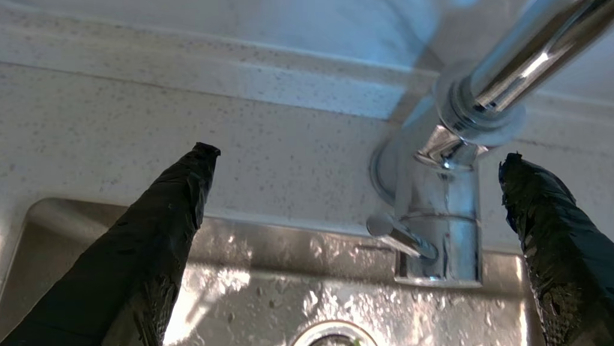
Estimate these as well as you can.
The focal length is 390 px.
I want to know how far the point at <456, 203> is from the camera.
about 20 cm
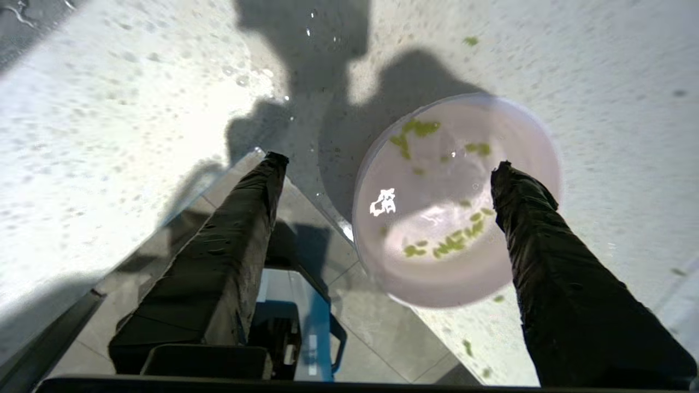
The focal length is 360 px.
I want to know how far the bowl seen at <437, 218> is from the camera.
about 22 cm
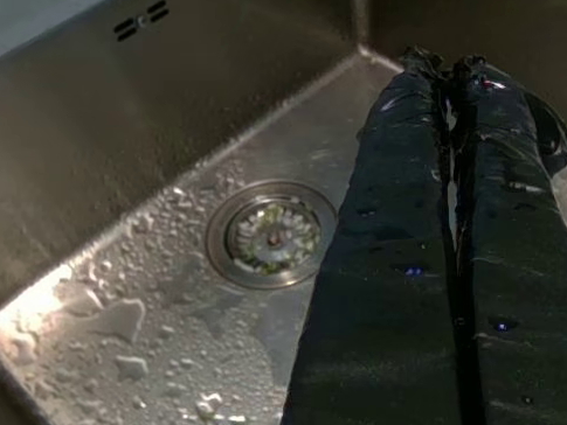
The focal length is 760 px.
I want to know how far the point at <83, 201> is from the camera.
about 67 cm
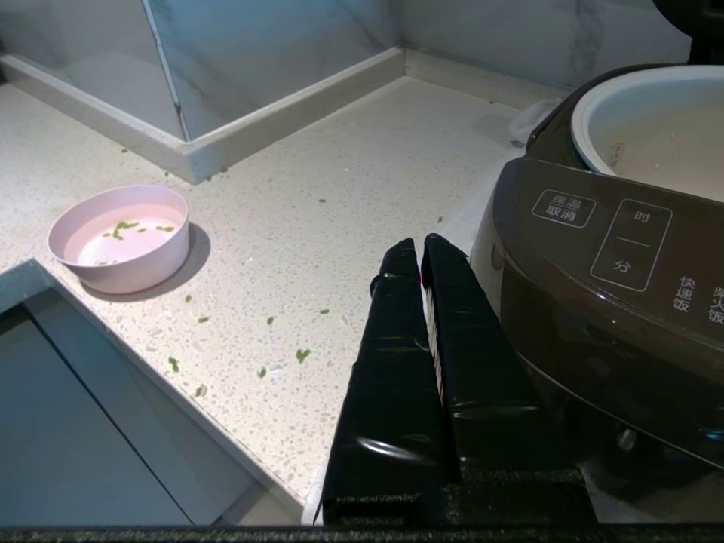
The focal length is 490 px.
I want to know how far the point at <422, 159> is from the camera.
about 60 cm
